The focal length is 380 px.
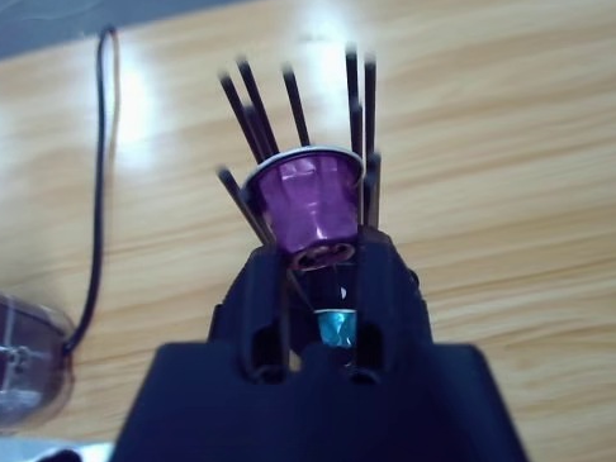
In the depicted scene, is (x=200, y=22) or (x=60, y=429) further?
(x=200, y=22)

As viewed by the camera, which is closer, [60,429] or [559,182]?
[60,429]

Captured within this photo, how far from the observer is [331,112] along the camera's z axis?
367 mm

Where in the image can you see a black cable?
[99,180]

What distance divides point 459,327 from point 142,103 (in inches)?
14.50

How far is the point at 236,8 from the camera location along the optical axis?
44.1cm

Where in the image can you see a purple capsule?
(309, 199)

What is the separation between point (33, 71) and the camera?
1.439 ft

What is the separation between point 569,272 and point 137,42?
0.482 meters

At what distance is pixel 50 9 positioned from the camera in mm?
1769

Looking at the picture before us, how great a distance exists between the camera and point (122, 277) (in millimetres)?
320

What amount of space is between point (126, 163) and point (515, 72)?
1.241 ft

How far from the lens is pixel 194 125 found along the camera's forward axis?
0.379m

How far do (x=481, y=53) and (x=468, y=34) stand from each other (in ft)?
0.090

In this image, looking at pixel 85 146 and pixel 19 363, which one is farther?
pixel 85 146

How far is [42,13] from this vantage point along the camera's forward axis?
176.2 centimetres

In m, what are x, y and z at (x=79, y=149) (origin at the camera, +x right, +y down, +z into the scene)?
(-0.226, -0.080, 0.383)

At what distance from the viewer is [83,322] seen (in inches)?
11.94

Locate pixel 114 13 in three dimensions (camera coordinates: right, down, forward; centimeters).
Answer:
(-82.4, -92.8, 168.8)
